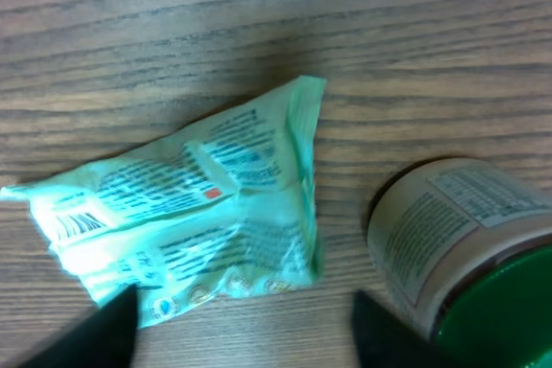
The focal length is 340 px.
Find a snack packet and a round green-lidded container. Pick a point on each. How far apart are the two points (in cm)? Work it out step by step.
Snack packet: pixel (180, 217), depth ≈ 12.4 cm
Round green-lidded container: pixel (512, 325), depth ≈ 7.7 cm
Offset across the image ≈ 8.8 cm
Depth offset = 12.4 - 7.7 = 4.7 cm
Distance = sqrt(offset across the image^2 + depth offset^2) = sqrt(8.8^2 + 4.7^2) = 10.0 cm
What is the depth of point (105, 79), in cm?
12.7
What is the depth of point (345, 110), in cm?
13.2
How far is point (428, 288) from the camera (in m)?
0.100
